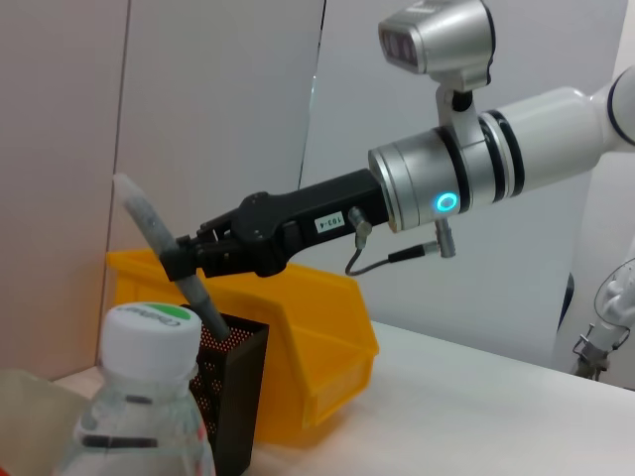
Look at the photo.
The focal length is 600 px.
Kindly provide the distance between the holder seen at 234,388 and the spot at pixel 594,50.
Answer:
65.5 cm
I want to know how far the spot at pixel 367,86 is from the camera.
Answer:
88.9 cm
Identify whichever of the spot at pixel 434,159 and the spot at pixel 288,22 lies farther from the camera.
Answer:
the spot at pixel 288,22
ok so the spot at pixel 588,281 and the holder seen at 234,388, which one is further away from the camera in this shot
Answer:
the spot at pixel 588,281
